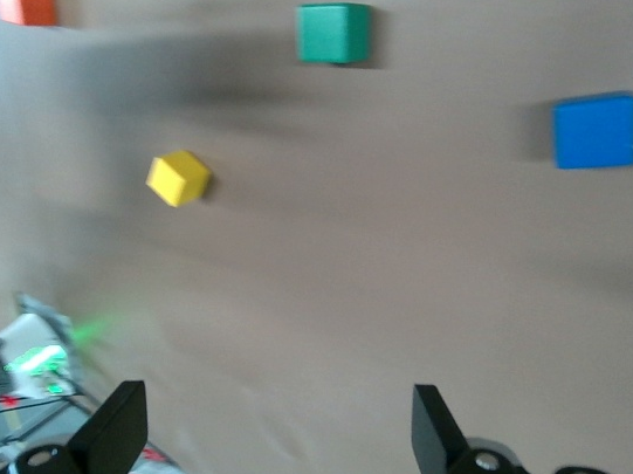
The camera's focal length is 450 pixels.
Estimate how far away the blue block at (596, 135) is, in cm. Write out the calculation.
Actual size ≈ 5.2 cm
Endpoints: (596, 95), (596, 166)
Apparent size = 166 - 95 = 71 px
Depth = focal length · actual size / apparent size = 450 · 5.2 / 71 = 33.0 cm
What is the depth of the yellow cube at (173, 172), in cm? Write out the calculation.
Actual size ≈ 7.6 cm
Endpoints: (158, 157), (198, 197)
Apparent size = √((198 - 158)² + (197 - 157)²) = 57 px
Depth = focal length · actual size / apparent size = 450 · 7.6 / 57 = 60.0 cm
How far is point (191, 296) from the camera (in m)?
0.73
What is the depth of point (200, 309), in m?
0.73
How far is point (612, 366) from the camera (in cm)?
43.1
